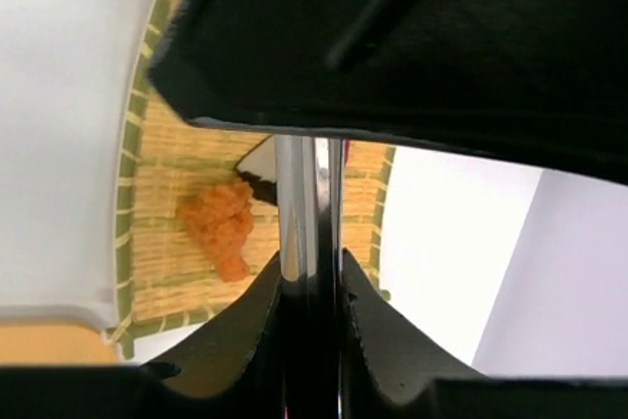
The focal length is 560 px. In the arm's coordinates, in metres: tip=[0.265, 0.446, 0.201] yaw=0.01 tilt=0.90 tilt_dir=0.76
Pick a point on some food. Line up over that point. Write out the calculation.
Food: at (215, 218)
Going straight down, the gripper lands at: (61, 140)
Gap right in the image ≈ 0.061 m
Gap up in the image ≈ -0.045 m
Image right, in the arm's axes = (cos(yaw), sin(yaw)) = (cos(0.01), sin(0.01)) = (1.000, 0.010)
Image up, in the arm's axes = (-sin(yaw), cos(yaw)) = (-0.010, 1.000)
Move = gap right * image right + gap up * image up = 0.061 * (1.000, 0.010) + (-0.045) * (-0.010, 1.000) = (0.061, -0.044) m
Target = tip + move = (0.265, 0.446) + (0.061, -0.044) = (0.326, 0.402) m
Distance to move = sqrt(0.061^2 + (-0.044)^2) = 0.075 m
Lined up already (within 0.02 m)? 0.075 >= 0.02, so no
